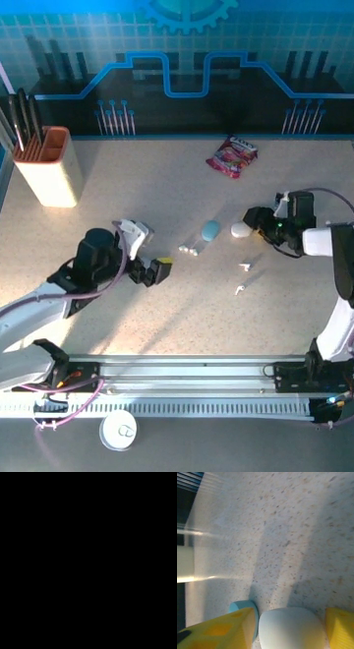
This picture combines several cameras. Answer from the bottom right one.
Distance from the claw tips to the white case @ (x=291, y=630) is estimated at 1 cm.
